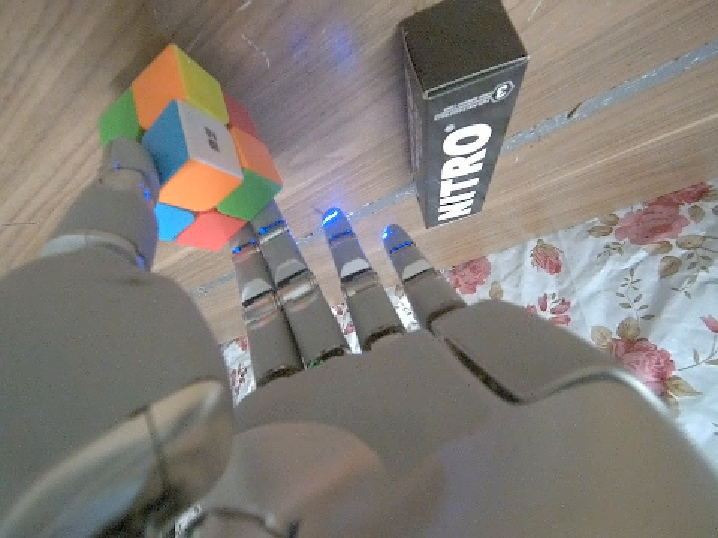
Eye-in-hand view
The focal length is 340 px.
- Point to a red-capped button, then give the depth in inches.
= Can't see any red-capped button.
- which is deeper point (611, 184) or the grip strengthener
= Not visible.
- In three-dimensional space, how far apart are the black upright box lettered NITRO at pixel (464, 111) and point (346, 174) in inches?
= 4.4
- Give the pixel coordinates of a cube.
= (195, 150)
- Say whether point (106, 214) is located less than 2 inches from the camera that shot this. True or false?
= False.
